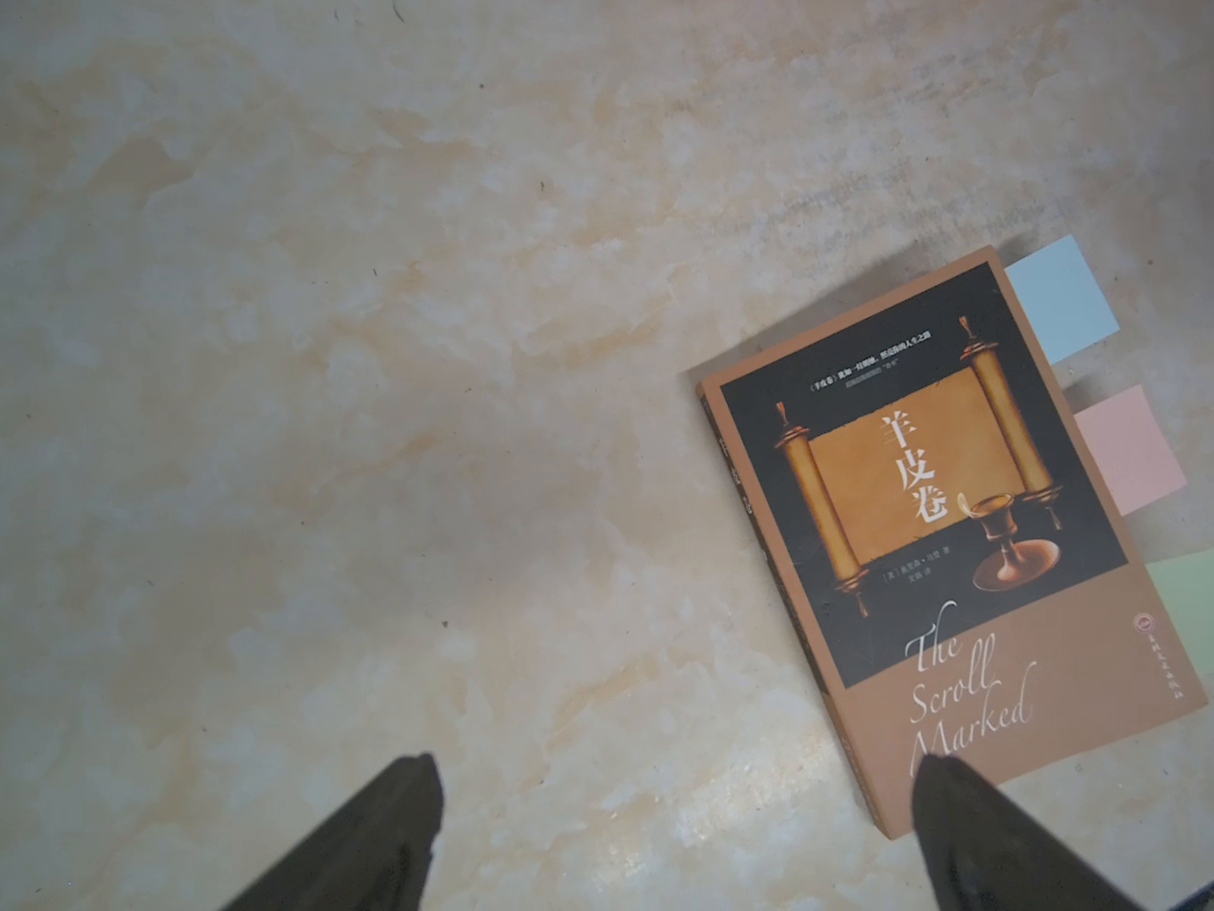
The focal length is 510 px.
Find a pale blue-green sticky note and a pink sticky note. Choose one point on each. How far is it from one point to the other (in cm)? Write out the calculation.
Pale blue-green sticky note: at (1071, 317), depth ≈ 24.3 cm
Pink sticky note: at (1137, 463), depth ≈ 25.9 cm
Gap in the image plane ≈ 8.0 cm
Depth gap = 25.9 - 24.3 = 1.6 cm
Total distance = sqrt(gap in the image plane^2 + depth gap^2) = sqrt(8.0^2 + 1.6^2) = 8.2 cm
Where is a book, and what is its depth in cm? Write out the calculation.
Position in the image: (975, 609)
Edges: (836, 318), (1042, 764)
Apparent size = sqrt((1042 - 836)^2 + (764 - 318)^2) = 491 px
Actual size ≈ 19.8 cm
Distance from the camera = focal length * actual size / apparent size = 510 * 19.8 / 491 = 20.6 cm
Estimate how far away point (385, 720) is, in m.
0.21
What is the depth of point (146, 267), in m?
0.22
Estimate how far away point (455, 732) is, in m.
0.21
